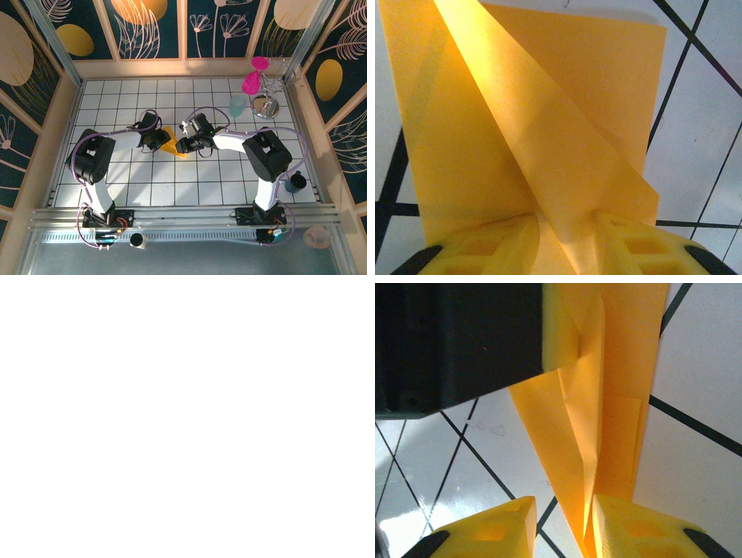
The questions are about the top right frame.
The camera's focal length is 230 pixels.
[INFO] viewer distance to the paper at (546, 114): 0.08 meters
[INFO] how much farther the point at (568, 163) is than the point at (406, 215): 0.02 meters
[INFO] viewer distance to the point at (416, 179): 0.06 meters
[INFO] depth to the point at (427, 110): 0.06 meters
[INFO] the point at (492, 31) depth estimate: 0.06 meters
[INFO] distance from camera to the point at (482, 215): 0.08 meters
